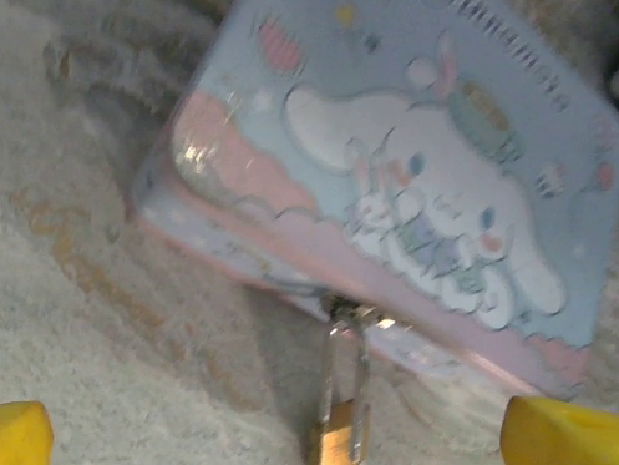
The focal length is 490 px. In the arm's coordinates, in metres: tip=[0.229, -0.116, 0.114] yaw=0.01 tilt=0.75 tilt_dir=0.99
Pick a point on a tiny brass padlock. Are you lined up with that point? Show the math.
Tiny brass padlock: pixel (339, 436)
Going straight down, the gripper lands at: (146, 374)
Gap right in the image ≈ 0.074 m
Gap up in the image ≈ -0.027 m
Image right, in the arm's axes = (cos(yaw), sin(yaw)) = (cos(0.01), sin(0.01)) = (1.000, 0.010)
Image up, in the arm's axes = (-sin(yaw), cos(yaw)) = (-0.010, 1.000)
Move = gap right × image right + gap up × image up = 0.074 × (1.000, 0.010) + (-0.027) × (-0.010, 1.000) = (0.074, -0.026) m
Target = tip + move = (0.229, -0.116) + (0.074, -0.026) = (0.303, -0.142) m
Distance to move = √(0.074² + (-0.026)²) = 0.078 m
Lined up (within 0.02 m)? 0.078 ≥ 0.02, so no
